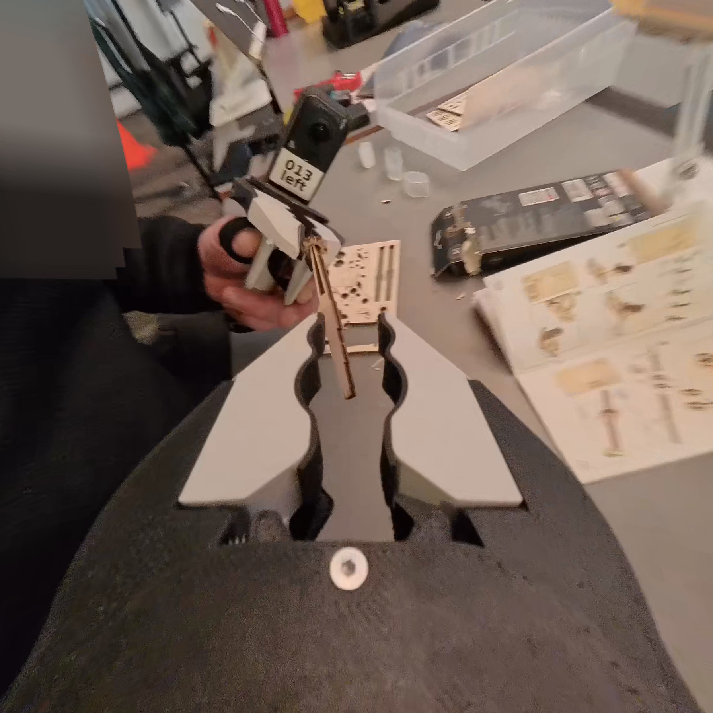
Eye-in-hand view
Question: Give me the range from the camera to the spot at pixel <436, 529>.
Answer: About 0.059 m

Question: Give me the range from the camera to the spot at pixel <545, 317>.
Answer: About 0.260 m

Question: Give me the range from the camera to the spot at pixel <359, 283>.
Answer: About 0.375 m

Question: Give me the range from the camera to the spot at pixel <487, 189>.
Answer: About 0.410 m

Question: Give me the range from the camera to the spot at pixel <137, 287>.
Answer: About 0.312 m

Question: Give me the range from the camera to the spot at pixel <230, 163>.
Answer: About 0.649 m

